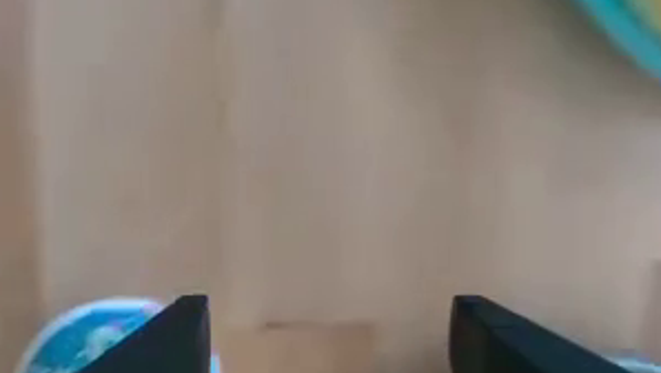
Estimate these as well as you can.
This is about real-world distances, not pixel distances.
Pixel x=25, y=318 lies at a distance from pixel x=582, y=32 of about 169 millimeters.
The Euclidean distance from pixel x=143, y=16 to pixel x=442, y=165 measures 88 millimeters.
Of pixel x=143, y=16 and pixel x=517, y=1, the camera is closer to pixel x=143, y=16.
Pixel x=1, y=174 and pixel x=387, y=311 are 106 millimeters apart.
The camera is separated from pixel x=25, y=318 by 170 millimeters.
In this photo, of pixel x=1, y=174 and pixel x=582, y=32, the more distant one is pixel x=582, y=32.
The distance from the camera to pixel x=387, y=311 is 199 millimeters.
